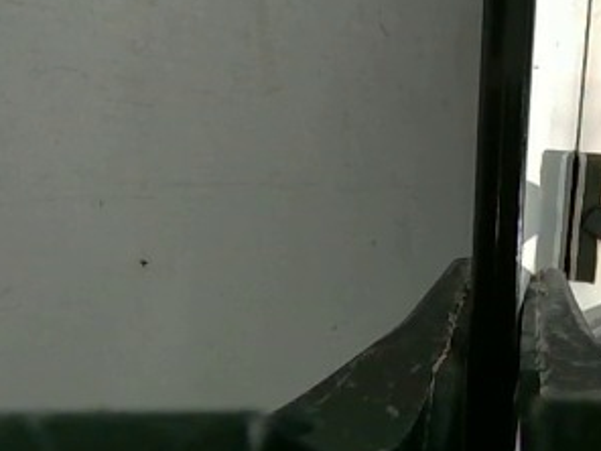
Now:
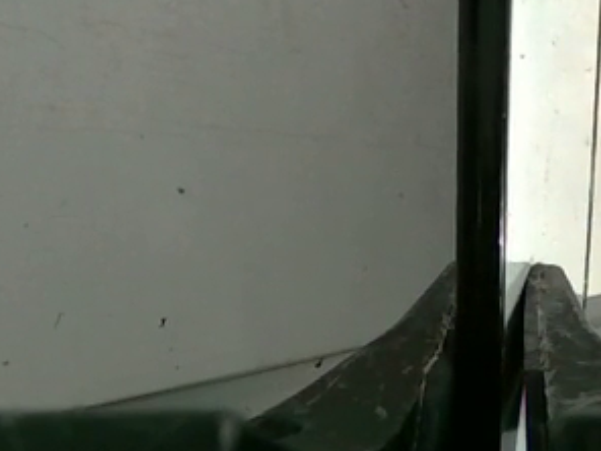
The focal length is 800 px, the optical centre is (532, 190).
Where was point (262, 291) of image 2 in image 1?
[228, 365]
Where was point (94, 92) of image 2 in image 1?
[45, 153]
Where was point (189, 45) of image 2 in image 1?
[158, 90]
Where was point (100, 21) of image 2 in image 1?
[55, 66]
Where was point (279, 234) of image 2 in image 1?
[248, 299]
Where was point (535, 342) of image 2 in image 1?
on the gripper
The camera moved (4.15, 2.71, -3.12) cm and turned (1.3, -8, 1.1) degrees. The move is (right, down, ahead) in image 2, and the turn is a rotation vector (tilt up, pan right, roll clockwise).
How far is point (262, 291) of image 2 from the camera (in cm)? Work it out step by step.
Same point in image 1: (228, 365)
Lens distortion: small
Without the rotation = (228, 365) rotated by (-1.3, 8, -1.1) degrees = (352, 381)
Parallax in x = 352 − 262 = 90 px
Pixels from centre = 352 − 532 = -180 px
Depth = (focal length × move right − pixels from centre × move ahead) / parallax = (800 × 4.15 − (-180) × (-3.12)) / 90 = (3320 − 561.6) / 90 = 2758.4 / 90 = 30.6 cm
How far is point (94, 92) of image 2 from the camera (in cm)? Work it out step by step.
Same point in image 1: (45, 153)
Lens distortion: too large to triangulate
Estimated depth ≈ 24.0 cm
